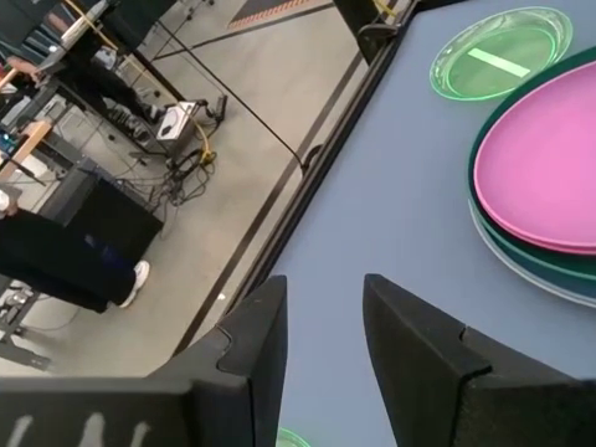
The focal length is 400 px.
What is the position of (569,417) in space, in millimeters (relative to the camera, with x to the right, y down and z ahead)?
(26, 19, 39)

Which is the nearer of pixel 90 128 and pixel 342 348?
pixel 342 348

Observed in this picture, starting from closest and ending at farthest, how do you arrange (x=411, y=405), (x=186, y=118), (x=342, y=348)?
(x=411, y=405) → (x=342, y=348) → (x=186, y=118)

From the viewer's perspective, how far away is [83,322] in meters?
2.45

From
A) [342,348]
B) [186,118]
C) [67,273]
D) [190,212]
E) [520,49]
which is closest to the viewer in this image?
[342,348]

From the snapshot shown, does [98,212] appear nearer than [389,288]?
No

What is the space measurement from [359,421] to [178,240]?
220.6 cm

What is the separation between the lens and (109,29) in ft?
8.24

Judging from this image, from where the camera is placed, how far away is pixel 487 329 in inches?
13.09

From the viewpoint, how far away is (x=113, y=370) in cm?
201.4

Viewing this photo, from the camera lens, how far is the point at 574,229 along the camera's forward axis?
30.6 cm

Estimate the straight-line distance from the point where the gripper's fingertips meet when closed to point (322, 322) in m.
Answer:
0.33

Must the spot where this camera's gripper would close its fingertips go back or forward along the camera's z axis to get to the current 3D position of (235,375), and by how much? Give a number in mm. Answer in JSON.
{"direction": "back", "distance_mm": 53}

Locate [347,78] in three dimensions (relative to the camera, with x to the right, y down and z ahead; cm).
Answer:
(28.6, -85.3, 238.9)

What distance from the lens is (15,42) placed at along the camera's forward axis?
2.10 metres

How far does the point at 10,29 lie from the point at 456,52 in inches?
96.59

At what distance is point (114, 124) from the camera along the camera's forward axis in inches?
114.20

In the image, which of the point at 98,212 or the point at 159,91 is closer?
the point at 98,212

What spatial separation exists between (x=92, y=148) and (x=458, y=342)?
3952 mm

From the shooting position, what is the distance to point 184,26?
4.93 m

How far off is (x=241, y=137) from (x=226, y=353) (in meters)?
2.74

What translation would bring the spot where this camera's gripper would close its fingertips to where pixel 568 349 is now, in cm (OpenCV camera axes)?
(18.9, 7.1, 18.4)

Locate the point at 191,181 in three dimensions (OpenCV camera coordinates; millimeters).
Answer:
(-729, -284, 2736)

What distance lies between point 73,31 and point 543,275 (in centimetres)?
278.0

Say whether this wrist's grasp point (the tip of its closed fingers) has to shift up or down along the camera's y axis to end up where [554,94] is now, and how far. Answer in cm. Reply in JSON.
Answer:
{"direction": "up", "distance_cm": 14.1}

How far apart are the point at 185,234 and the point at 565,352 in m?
2.27

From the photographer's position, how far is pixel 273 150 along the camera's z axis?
7.799 feet
